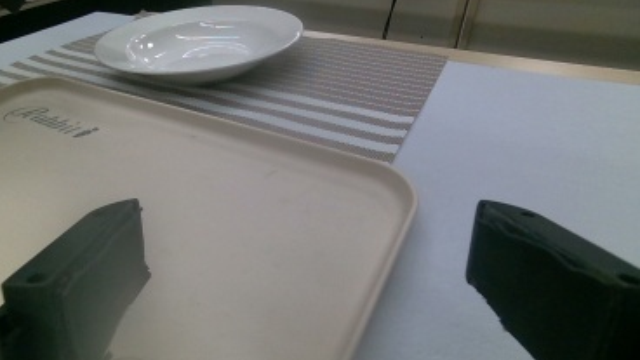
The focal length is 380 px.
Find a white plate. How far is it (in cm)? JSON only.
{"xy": [190, 46], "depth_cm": 43.7}
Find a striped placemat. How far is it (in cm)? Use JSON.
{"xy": [336, 94], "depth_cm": 33.4}
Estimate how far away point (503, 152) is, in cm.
25.9
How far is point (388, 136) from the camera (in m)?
0.280
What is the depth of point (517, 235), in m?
0.080
